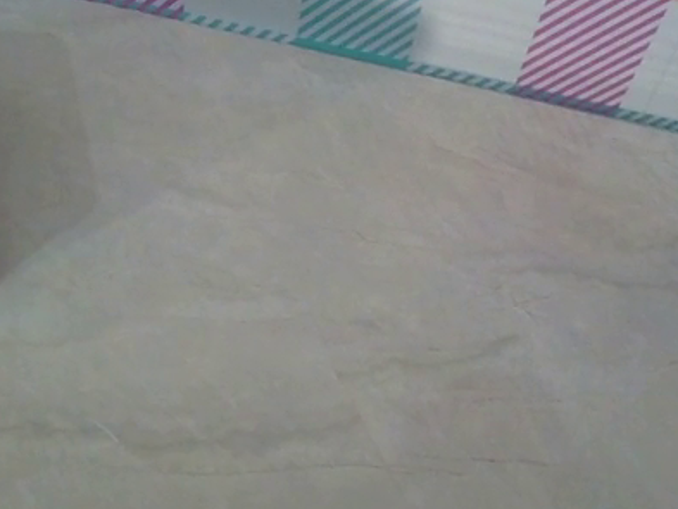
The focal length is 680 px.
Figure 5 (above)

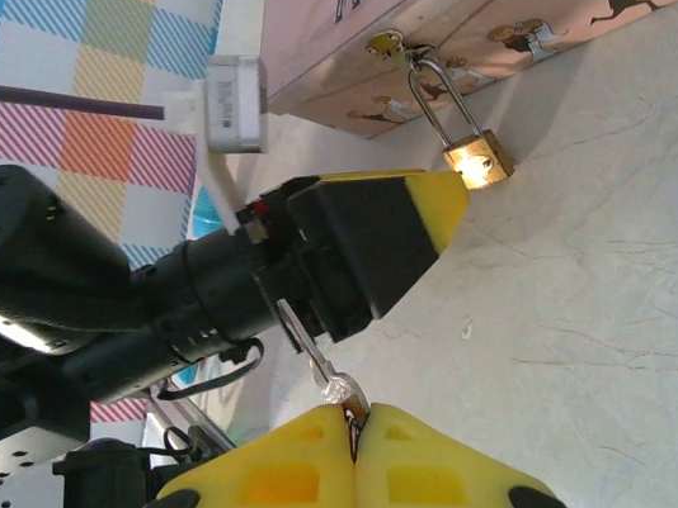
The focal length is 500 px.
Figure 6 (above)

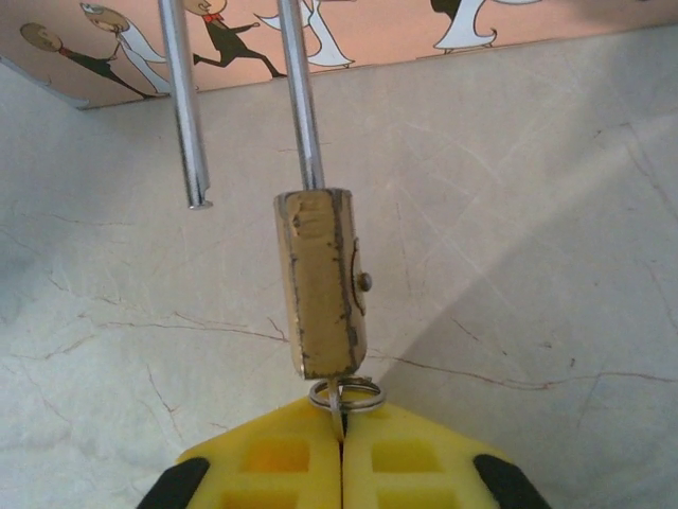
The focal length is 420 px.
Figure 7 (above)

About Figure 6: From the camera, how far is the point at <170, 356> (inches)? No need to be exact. 9 inches
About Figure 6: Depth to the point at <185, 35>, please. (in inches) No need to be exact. 29 inches
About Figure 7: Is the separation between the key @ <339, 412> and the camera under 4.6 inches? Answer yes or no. yes
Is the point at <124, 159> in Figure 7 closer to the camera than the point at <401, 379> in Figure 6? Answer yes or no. yes
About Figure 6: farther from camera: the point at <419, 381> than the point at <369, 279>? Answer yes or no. yes
